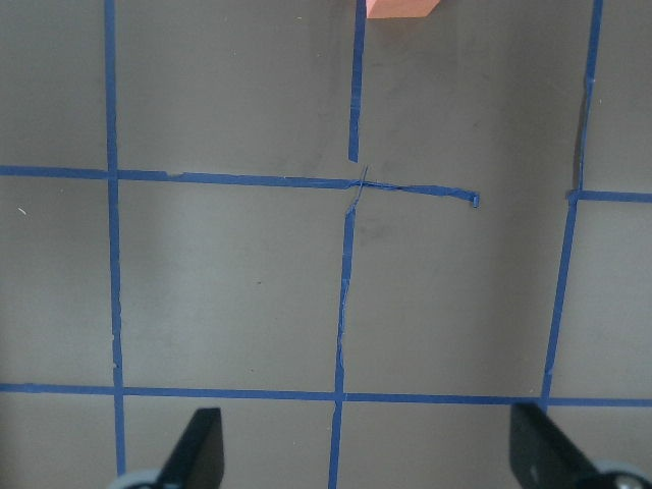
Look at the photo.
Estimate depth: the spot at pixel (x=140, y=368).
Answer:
It's roughly 51.3 cm from the lens.
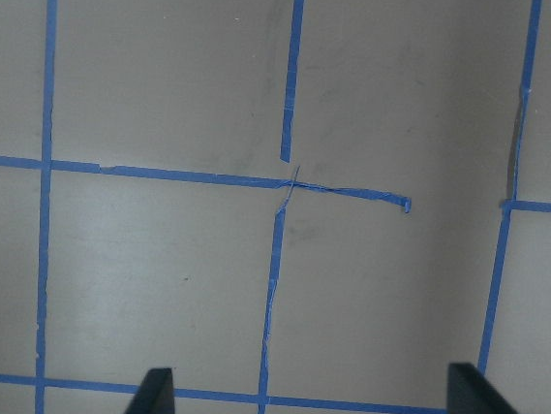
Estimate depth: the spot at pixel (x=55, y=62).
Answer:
It's roughly 44.9 cm from the lens.
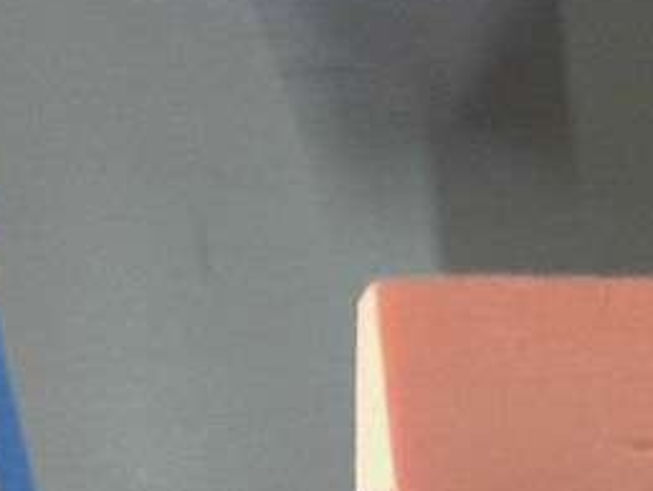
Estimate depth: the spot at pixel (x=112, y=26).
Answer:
It's roughly 29.2 cm from the lens.
